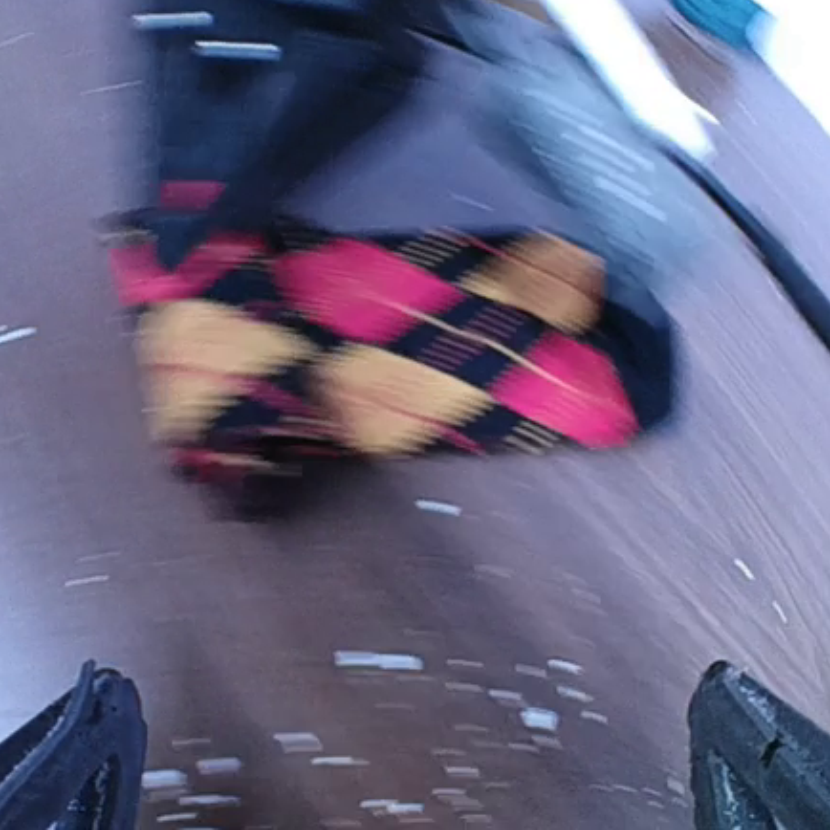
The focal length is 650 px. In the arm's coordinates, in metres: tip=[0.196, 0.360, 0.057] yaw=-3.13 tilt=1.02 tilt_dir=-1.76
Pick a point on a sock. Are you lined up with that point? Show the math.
Sock: pixel (375, 352)
Spot straight below the gripper: (348, 721)
Error right in the image ≈ 0.004 m
Error up in the image ≈ 0.097 m
Image right, in the arm's axes = (cos(yaw), sin(yaw)) = (cos(-3.13), sin(-3.13)) = (-1.000, -0.012)
Image up, in the arm's axes = (-sin(yaw), cos(yaw)) = (0.012, -1.000)
Move = error right × image right + error up × image up = 0.004 × (-1.000, -0.012) + 0.097 × (0.012, -1.000) = (-0.003, -0.097) m
Target = tip + move = (0.196, 0.360) + (-0.003, -0.097) = (0.193, 0.263) m
Distance to move = √((-0.003)² + (-0.097)²) = 0.097 m
Lined up (within 0.02 m)? 0.097 ≥ 0.02, so no
